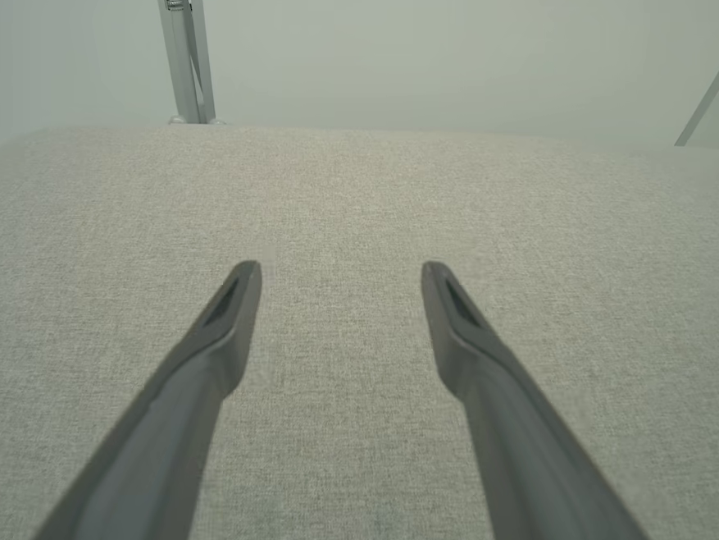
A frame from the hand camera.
Need the farther of point <151, 204> and point <34, 354> from the camera.
Point <151, 204>
How far back from the lens is point <637, 207>?
Roughly 35.8 cm
Tell which is farther away: point <575, 269> or point <85, 439>.
Point <575, 269>
Quick one: depth of point <263, 427>?
Roughly 19.2 cm
How much distance separates the camera from point <7, 336>?
Roughly 20.6 cm
